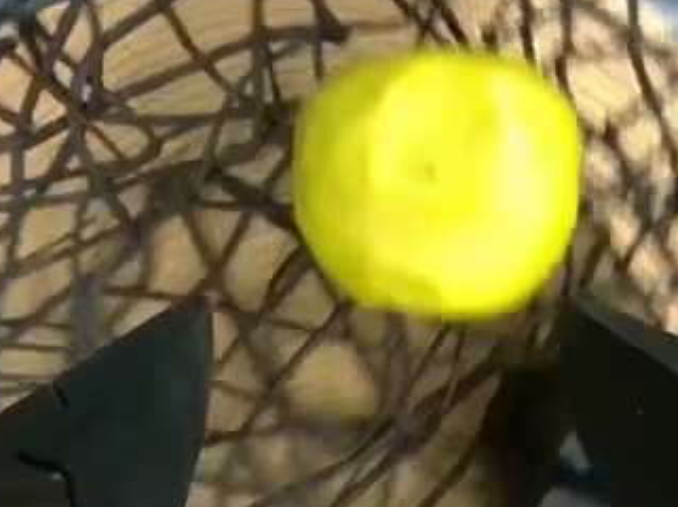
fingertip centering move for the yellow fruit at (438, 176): 1.2 centimetres right, 1.0 centimetres up.
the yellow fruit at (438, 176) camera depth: 15.2 centimetres.
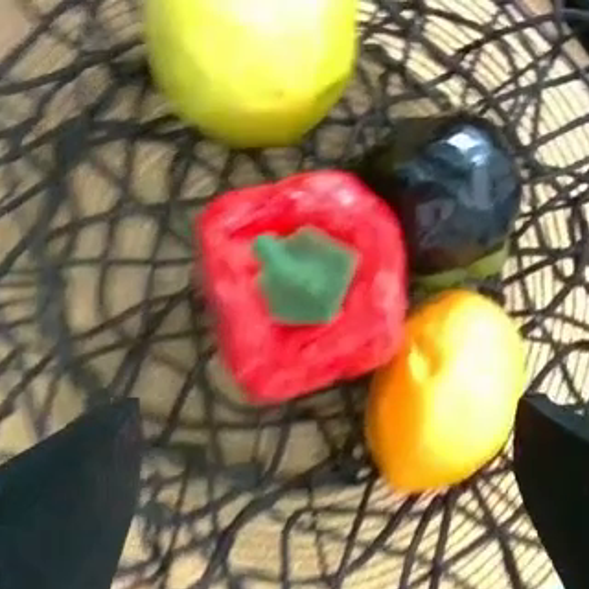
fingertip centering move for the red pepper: 0.5 centimetres left, 0.9 centimetres up.
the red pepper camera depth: 16.5 centimetres.
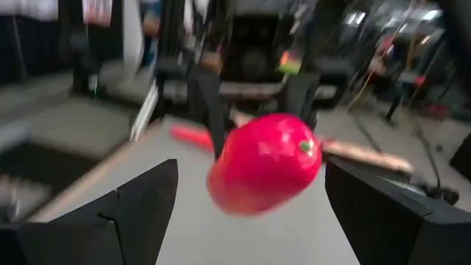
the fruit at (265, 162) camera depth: 12.7 centimetres.
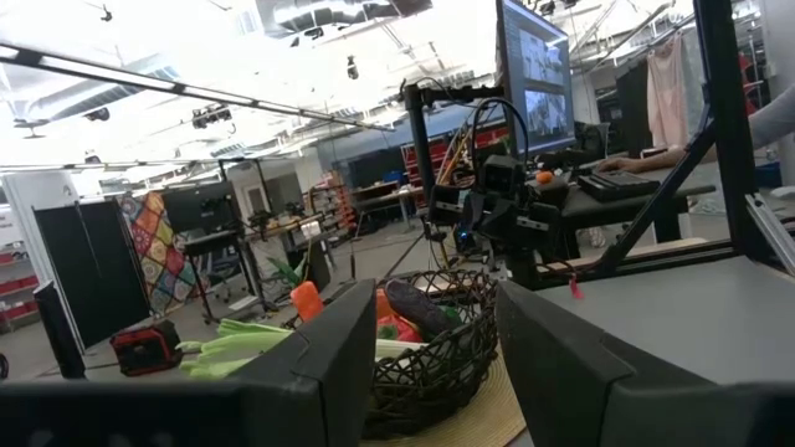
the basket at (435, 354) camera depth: 38.4 centimetres.
